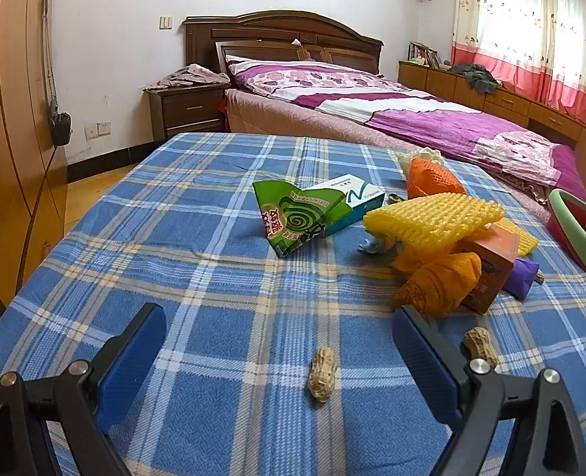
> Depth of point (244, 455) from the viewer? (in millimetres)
102 mm.
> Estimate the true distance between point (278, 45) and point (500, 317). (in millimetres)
2321 mm.
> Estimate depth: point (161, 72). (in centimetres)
156 cm.
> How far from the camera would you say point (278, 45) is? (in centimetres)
189 cm.
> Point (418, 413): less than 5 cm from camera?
No.
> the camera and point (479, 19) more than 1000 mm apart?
Yes.
